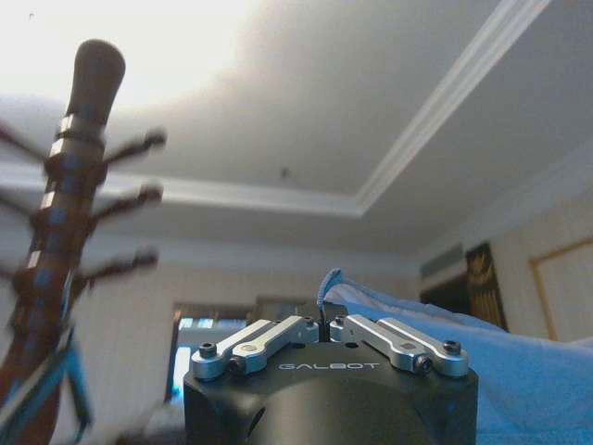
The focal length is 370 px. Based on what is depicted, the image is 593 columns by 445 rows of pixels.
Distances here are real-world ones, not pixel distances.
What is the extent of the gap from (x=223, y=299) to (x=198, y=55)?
7.727 ft

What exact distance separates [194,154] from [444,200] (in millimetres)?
1927

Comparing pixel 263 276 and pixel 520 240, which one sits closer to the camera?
pixel 520 240

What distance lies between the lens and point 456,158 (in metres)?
2.319

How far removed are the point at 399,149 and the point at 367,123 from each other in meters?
0.328

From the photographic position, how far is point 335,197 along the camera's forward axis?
300.3 centimetres

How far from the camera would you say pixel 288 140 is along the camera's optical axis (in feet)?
7.576

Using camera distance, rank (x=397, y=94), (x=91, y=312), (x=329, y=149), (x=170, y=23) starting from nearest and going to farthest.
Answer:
(x=170, y=23) → (x=397, y=94) → (x=329, y=149) → (x=91, y=312)

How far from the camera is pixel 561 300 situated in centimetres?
229.4

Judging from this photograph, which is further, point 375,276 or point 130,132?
point 375,276

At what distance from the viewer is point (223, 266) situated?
3.594 meters

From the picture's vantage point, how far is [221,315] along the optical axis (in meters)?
3.396

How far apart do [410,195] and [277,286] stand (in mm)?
1598

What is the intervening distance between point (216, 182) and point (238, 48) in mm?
1256

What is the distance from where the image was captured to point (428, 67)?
5.838 feet

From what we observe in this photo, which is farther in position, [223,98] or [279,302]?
[279,302]

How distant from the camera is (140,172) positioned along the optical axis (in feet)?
8.652

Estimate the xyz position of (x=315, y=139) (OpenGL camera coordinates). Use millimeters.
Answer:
(109, 553, -2304)

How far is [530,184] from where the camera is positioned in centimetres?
258.4

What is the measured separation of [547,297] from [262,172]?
6.921 feet

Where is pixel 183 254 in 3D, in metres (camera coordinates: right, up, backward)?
(-1.110, -0.264, -3.547)

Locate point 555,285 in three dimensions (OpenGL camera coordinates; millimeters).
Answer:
(1672, -376, -2353)

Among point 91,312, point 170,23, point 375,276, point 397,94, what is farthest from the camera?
point 375,276
